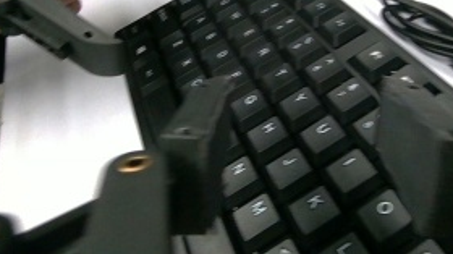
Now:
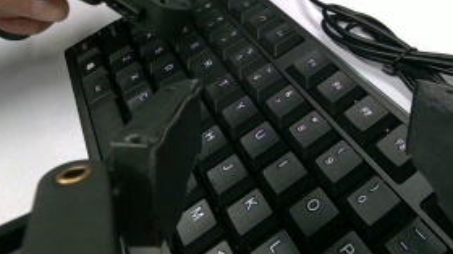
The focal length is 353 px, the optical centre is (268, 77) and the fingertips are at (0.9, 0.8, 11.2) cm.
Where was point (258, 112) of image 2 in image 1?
[319, 105]
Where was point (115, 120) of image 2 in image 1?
[169, 106]
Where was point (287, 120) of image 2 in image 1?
[351, 115]
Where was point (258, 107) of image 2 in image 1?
[319, 100]
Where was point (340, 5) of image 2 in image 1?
out of view
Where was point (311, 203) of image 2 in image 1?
[381, 204]
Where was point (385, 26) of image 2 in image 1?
[452, 18]
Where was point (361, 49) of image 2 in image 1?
[427, 42]
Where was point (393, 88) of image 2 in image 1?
out of view
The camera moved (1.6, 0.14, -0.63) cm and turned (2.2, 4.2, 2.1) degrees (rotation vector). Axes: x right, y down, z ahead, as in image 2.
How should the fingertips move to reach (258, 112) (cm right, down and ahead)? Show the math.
Match in image 1: (319, 105)
Lens distortion: small
Corrected for the turn = (319, 105) rotated by (-2.2, -4.2, -2.1) degrees = (294, 117)
Disparity in x = 294 - 258 = 36 px
Pixels from centre = 294 - 268 = 26 px
Depth = (focal length · move right - pixels from centre · move ahead) / disparity = (353 · 1.6 - 26 · (-0.63)) / 36 = (564.8 - (-16.38)) / 36 = 581.18 / 36 = 16.1 cm
Right of the camera = (x - centre x) · depth / focal length = (258 - 268) · 16.1 / 353 = -0.5 cm
Down from the camera = (y - centre y) · depth / focal length = (112 - 77) · 16.1 / 353 = 1.6 cm
Offset = (right, down, depth) - fingertips = (-0.5, 1.6, 16.1) - (0.9, 0.8, 11.2) = (-1.4, 0.8, 4.9) cm
Between the fingers? no
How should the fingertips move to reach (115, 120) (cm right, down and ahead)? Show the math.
Match in image 1: (169, 106)
Lens distortion: small
Corrected for the turn = (169, 106) rotated by (-2.2, -4.2, -2.1) degrees = (141, 125)
Disparity in x = 141 - 115 = 26 px
Pixels from centre = 141 - 268 = -127 px
Depth = (focal length · move right - pixels from centre · move ahead) / disparity = (353 · 1.6 - (-127) · (-0.63)) / 26 = (564.8 - 80.01) / 26 = 484.79 / 26 = 18.6 cm
Right of the camera = (x - centre x) · depth / focal length = (115 - 268) · 18.6 / 353 = -8.1 cm
Down from the camera = (y - centre y) · depth / focal length = (120 - 77) · 18.6 / 353 = 2.3 cm
Offset = (right, down, depth) - fingertips = (-8.1, 2.3, 18.6) - (0.9, 0.8, 11.2) = (-9.0, 1.5, 7.4) cm
Between the fingers? no
